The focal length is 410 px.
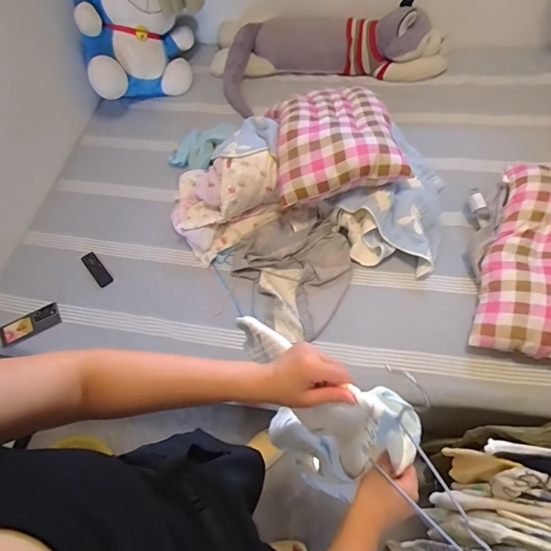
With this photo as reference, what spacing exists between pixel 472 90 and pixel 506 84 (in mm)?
125

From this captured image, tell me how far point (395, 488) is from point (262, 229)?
86.4 centimetres

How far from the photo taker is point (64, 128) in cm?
165.2

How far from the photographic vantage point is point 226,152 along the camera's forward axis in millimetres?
1182

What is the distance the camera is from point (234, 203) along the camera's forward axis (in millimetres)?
1184

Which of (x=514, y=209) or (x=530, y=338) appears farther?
(x=514, y=209)

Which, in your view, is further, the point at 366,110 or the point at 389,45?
the point at 389,45

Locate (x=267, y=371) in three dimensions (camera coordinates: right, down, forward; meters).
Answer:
(-0.010, 0.117, 0.491)

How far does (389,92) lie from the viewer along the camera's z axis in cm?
160.5

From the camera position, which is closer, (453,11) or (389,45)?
(389,45)

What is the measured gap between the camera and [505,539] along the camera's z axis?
658 mm

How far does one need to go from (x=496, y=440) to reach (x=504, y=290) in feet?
1.332

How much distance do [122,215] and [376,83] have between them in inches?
43.61

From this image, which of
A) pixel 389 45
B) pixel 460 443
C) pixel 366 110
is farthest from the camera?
pixel 389 45

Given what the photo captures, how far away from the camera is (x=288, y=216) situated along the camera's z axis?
4.086 ft

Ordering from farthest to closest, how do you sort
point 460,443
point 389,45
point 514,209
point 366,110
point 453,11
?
point 453,11 → point 389,45 → point 366,110 → point 514,209 → point 460,443

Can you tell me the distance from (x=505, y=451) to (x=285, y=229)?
760 mm

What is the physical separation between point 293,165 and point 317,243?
23.4 centimetres

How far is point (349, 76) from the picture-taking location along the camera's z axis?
5.401 feet

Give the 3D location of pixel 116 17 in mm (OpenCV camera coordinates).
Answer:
(-573, -930, 1467)

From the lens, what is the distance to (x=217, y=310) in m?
1.137

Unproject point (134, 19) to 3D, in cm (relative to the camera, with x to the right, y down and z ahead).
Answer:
(-52.2, -95.0, 150.7)

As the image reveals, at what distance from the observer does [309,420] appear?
0.519 metres
